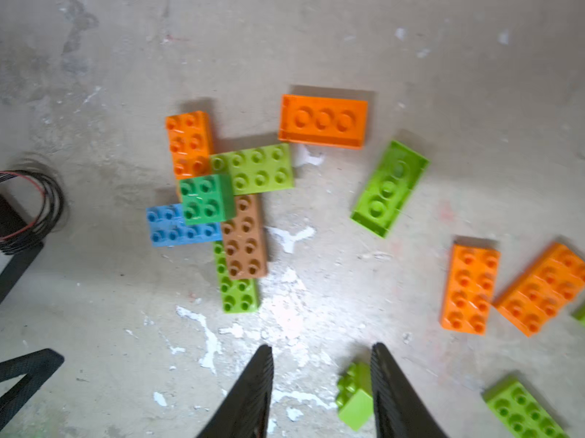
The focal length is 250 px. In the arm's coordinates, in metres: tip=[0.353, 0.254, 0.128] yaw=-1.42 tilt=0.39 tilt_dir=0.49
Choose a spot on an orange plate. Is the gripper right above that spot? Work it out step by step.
Orange plate: at (317, 120)
Going straight down, the gripper lands at: (339, 267)
Offset right in the image ≈ -0.018 m
Offset up in the image ≈ 0.110 m
Image right, in the arm's axes = (cos(yaw), sin(yaw)) = (cos(-1.42), sin(-1.42)) = (0.150, -0.989)
Image up, in the arm's axes = (-sin(yaw), cos(yaw)) = (0.989, 0.150)
Move = offset right · image right + offset up · image up = -0.018 · (0.150, -0.989) + 0.110 · (0.989, 0.150) = (0.106, 0.034) m
Goal = tip + move = (0.353, 0.254) + (0.106, 0.034) = (0.459, 0.288) m
Distance to move = √(0.106² + 0.034²) = 0.111 m
Lined up (within 0.02 m)? 0.111 ≥ 0.02, so no
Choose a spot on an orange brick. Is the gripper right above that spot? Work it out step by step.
Orange brick: at (558, 276)
Going straight down, the gripper lands at: (339, 267)
Offset right in the image ≈ 0.160 m
Offset up in the image ≈ 0.004 m
Image right, in the arm's axes = (cos(yaw), sin(yaw)) = (cos(-1.42), sin(-1.42)) = (0.150, -0.989)
Image up, in the arm's axes = (-sin(yaw), cos(yaw)) = (0.989, 0.150)
Move = offset right · image right + offset up · image up = 0.160 · (0.150, -0.989) + 0.004 · (0.989, 0.150) = (0.028, -0.158) m
Goal = tip + move = (0.353, 0.254) + (0.028, -0.158) = (0.381, 0.096) m
Distance to move = √(0.028² + (-0.158)²) = 0.160 m
Lined up (within 0.02 m)? 0.160 ≥ 0.02, so no
